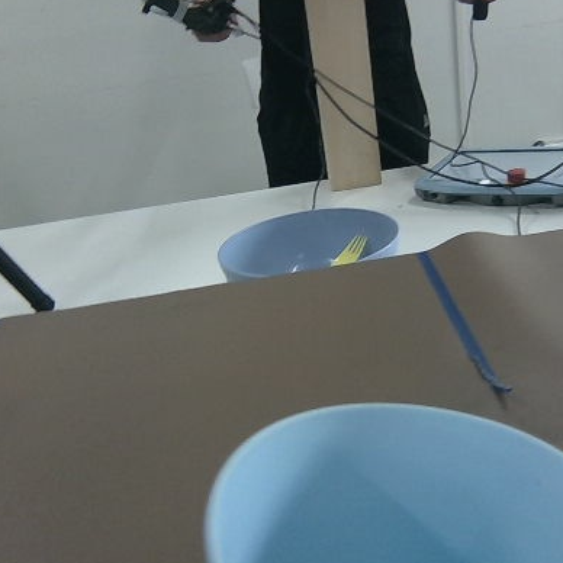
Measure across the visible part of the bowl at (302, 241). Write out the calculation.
Physical span ~ 19.7 cm
Edge pixels: (217, 254), (396, 227)
Apparent span = sqrt((396 - 217)**2 + (254 - 227)**2) = 181 px
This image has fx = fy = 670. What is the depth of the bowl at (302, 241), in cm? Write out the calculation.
Distance = focal length * physical span / apparent span = 670 * 19.7 / 181 = 72.9 cm
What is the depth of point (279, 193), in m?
1.238
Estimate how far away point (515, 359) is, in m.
0.444
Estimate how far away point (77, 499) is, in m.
0.373
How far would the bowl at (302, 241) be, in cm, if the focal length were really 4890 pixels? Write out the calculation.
Distance = focal length * physical span / apparent span = 4890 * 19.7 / 181 = 532.2 cm
